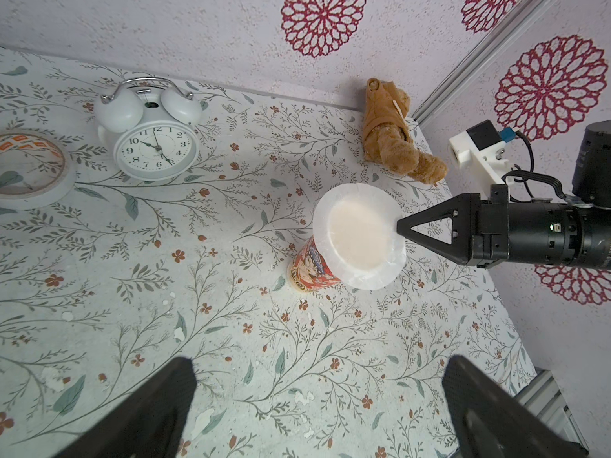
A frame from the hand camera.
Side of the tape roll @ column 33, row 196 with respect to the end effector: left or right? left
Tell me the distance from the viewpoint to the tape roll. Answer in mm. 301 millimeters
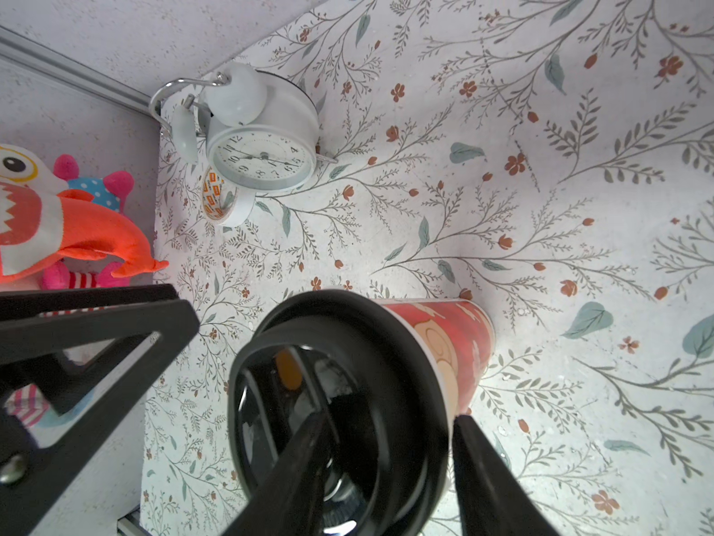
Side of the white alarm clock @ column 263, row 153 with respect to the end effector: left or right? left
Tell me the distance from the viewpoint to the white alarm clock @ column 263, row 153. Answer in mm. 307 millimeters
